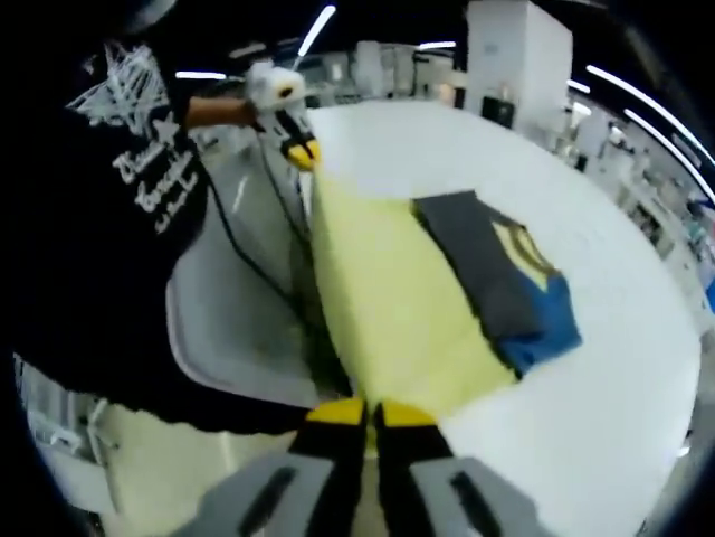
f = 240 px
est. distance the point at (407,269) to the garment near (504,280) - 14.2 cm
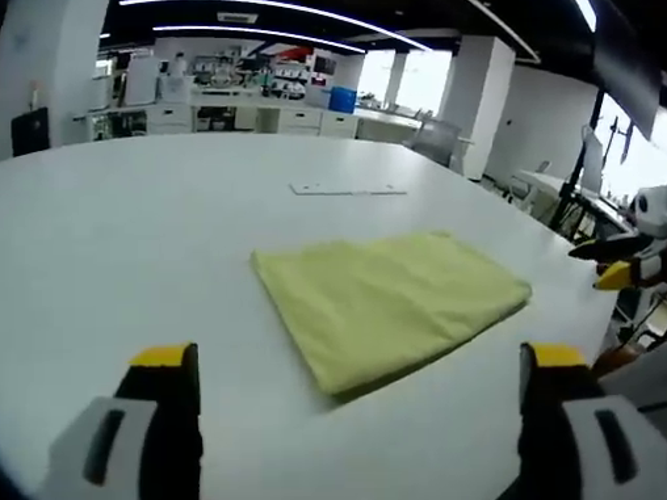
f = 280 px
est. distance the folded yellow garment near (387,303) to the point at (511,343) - 17.2 cm
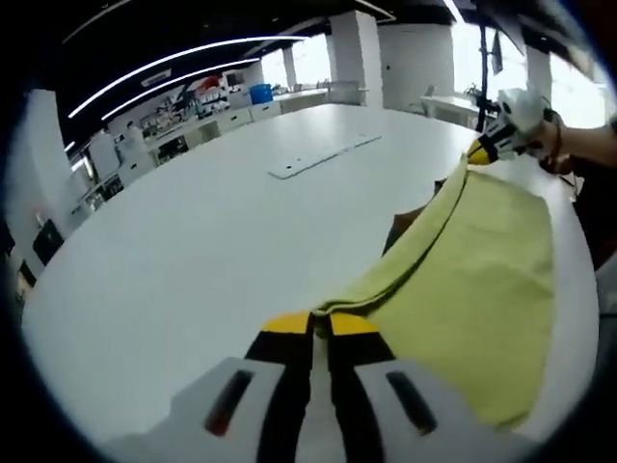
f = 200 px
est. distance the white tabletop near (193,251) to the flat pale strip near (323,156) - 28.3 cm
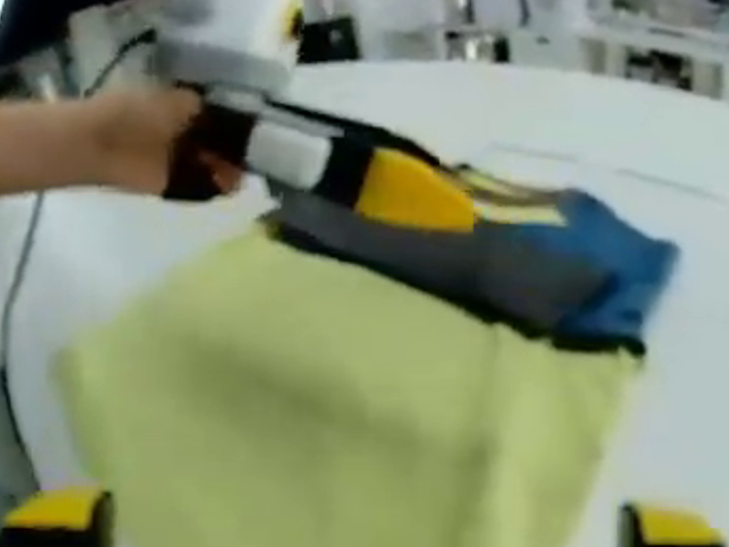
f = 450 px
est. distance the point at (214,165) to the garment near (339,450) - 16.3 cm
